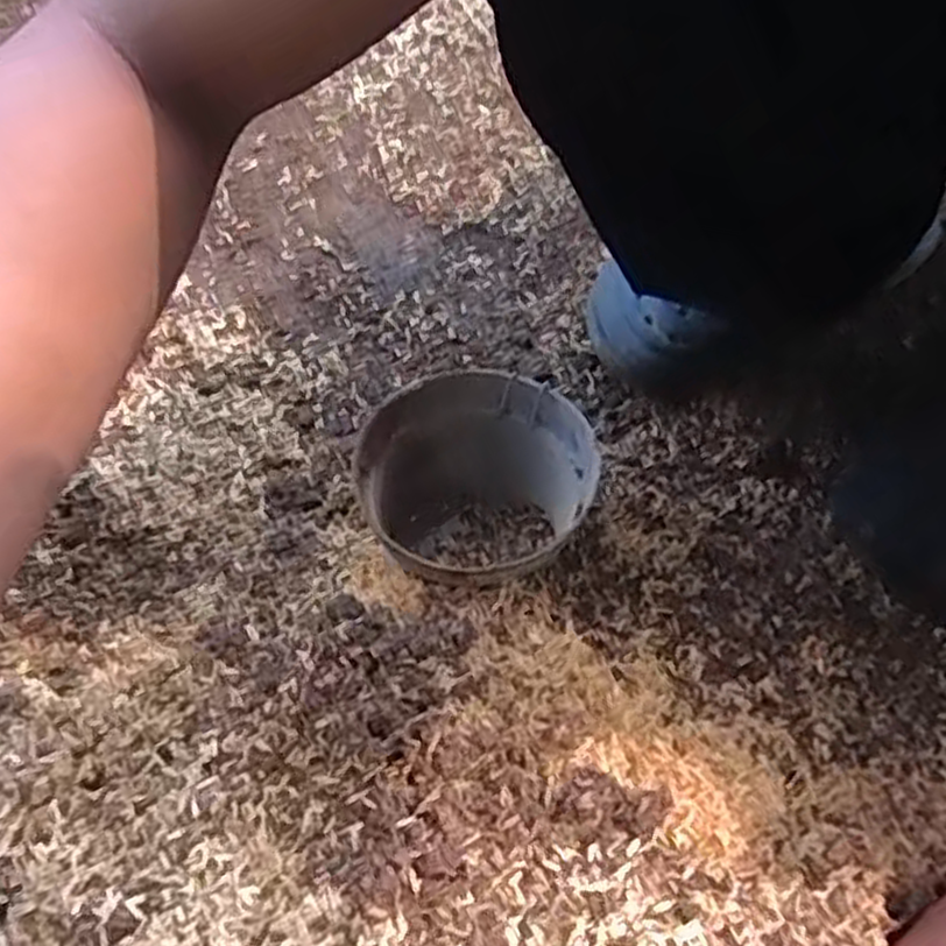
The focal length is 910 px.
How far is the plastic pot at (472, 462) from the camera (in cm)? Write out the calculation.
Edges: (353, 474), (601, 474)
True span ≈ 14.4 cm
Span in pixels = 601 - 353 = 248 px
Depth = focal length · true span / span in pixels = 910 · 14.4 / 248 = 52.8 cm
